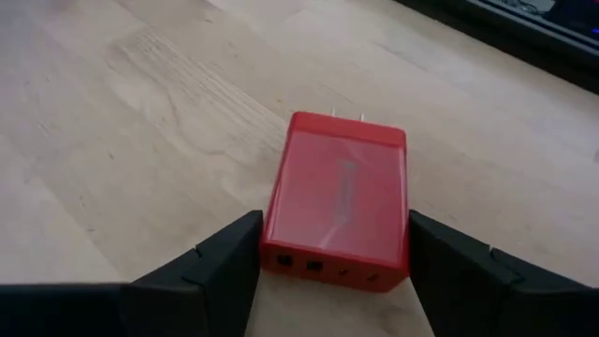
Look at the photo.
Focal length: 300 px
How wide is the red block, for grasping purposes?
About 0.044 m, judging by the image.
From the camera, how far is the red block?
Depth: 0.097 m.
